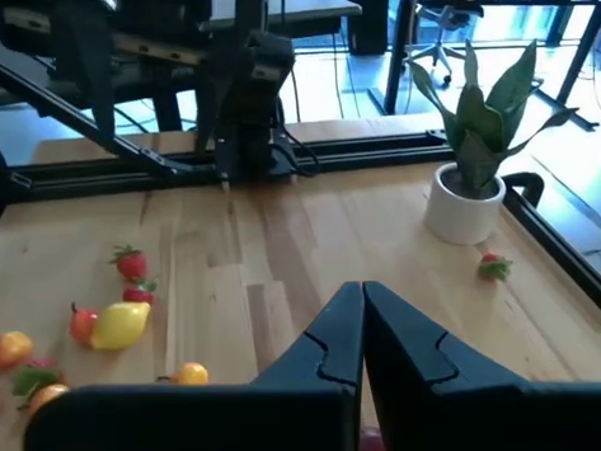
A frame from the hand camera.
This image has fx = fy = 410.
1. Work out which of the spot at pixel (480, 27) and the spot at pixel (158, 179) is closer to the camera.
spot at pixel (158, 179)
2. Is it more than 200 in from the camera to the spot at pixel (581, 65)?
No.
3. please estimate depth for the spot at pixel (379, 137)
Give it in inches. Just the number.
29
4. is the spot at pixel (212, 249) behind the spot at pixel (357, 319) depth-wise
Yes.
5. Depth to the spot at pixel (36, 339), please. Give it in inches. Just the number.
17
